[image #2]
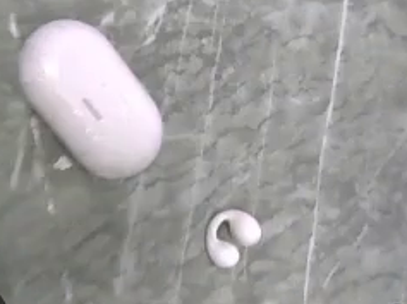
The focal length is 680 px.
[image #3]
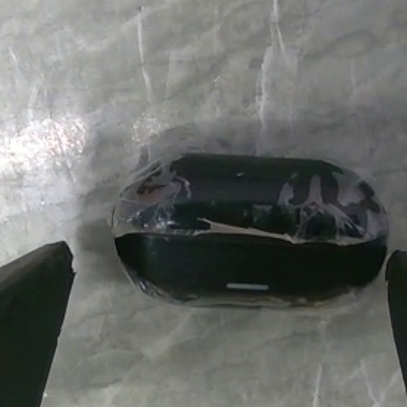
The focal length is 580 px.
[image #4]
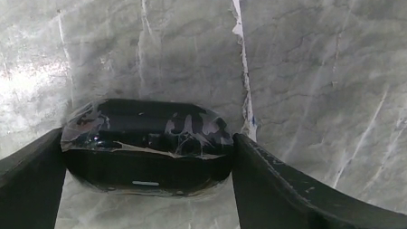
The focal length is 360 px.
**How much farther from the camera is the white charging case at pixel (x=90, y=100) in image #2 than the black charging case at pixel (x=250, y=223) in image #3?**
12.7 cm.

